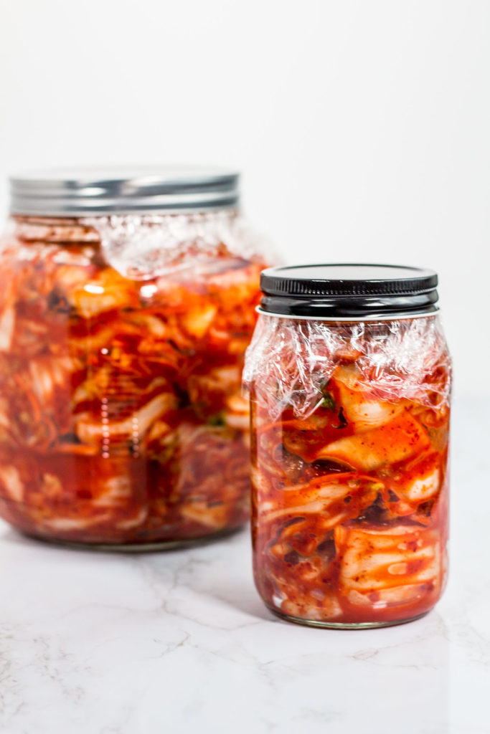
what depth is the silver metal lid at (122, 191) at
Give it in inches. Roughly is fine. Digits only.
33
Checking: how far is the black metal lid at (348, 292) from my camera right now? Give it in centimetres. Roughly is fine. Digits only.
70
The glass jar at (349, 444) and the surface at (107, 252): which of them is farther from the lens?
surface at (107, 252)
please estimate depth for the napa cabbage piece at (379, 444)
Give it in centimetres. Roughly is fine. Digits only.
71
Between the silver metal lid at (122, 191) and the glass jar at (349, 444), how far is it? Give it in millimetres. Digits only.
213
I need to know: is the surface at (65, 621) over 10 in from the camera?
yes
